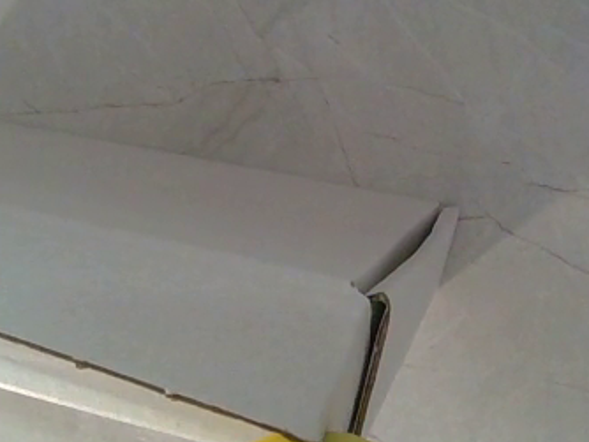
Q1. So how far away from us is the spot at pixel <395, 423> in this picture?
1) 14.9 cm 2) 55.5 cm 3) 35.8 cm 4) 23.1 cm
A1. 4)

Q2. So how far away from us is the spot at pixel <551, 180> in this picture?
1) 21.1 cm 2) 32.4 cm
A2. 1)

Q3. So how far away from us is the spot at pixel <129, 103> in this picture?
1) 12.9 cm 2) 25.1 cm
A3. 2)

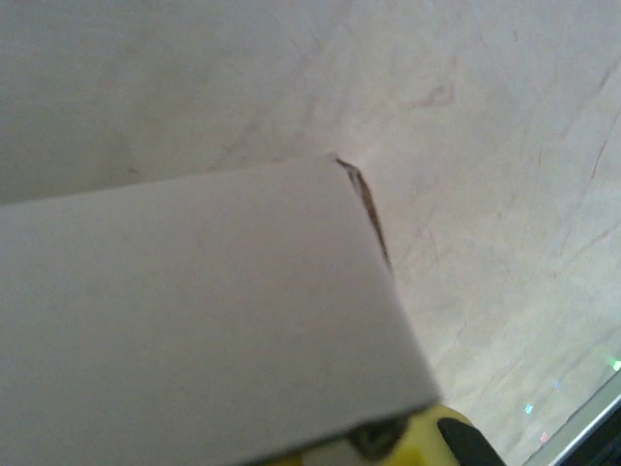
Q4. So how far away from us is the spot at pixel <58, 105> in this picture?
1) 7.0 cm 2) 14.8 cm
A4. 1)

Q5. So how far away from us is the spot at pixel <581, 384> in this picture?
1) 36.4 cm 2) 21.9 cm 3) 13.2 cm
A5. 2)

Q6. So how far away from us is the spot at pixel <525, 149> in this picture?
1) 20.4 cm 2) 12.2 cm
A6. 2)

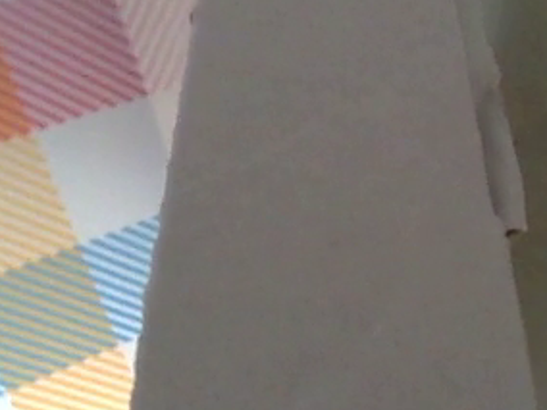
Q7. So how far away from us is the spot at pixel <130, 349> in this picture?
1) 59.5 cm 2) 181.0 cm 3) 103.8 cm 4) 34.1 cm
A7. 1)

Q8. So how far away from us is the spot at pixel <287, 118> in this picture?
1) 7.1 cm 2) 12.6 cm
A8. 1)

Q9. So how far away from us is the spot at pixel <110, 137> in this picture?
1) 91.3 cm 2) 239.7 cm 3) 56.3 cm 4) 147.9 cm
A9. 3)

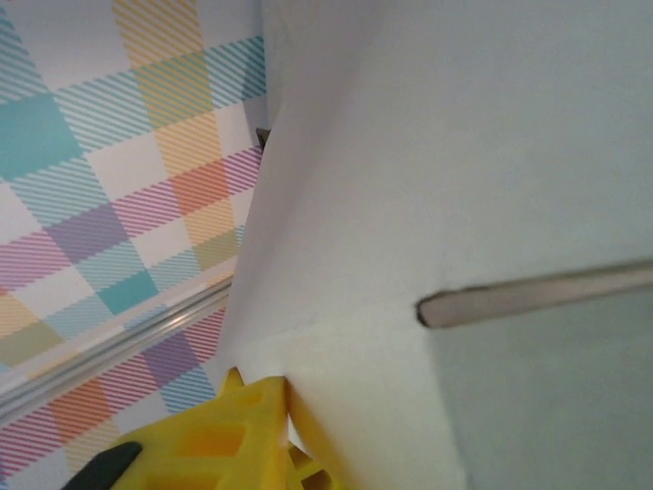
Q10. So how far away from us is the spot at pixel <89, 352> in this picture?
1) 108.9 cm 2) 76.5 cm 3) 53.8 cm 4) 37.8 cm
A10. 2)

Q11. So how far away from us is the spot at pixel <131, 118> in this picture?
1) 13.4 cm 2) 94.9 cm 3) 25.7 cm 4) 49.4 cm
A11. 4)

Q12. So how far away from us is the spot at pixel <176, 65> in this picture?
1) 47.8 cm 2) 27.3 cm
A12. 1)

